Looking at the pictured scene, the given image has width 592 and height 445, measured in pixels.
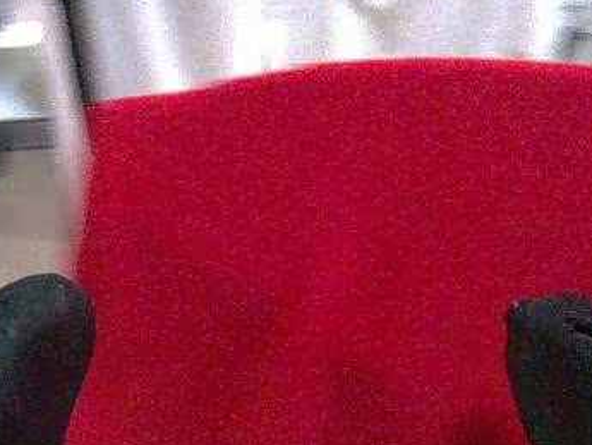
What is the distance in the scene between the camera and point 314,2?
74.2 cm

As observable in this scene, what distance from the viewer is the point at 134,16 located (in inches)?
25.46

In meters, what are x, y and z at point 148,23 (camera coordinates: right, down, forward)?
(-0.138, -0.184, 0.644)

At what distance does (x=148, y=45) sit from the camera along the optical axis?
25.72 inches

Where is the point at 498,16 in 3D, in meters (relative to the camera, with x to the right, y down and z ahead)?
(0.179, -0.182, 0.642)

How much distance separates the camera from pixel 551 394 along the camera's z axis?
0.09 m

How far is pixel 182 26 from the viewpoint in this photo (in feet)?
2.04

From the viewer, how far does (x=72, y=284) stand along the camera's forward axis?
0.10 m

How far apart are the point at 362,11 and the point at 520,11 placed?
0.16 metres

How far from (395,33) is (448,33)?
0.06m

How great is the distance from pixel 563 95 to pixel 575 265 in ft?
0.11

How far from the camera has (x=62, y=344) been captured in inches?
3.24

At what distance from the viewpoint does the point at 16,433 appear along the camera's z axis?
0.07m

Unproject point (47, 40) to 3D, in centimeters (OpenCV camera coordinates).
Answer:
(-25.5, -18.6, 70.0)

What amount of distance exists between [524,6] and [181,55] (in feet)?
1.00

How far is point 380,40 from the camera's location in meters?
0.73
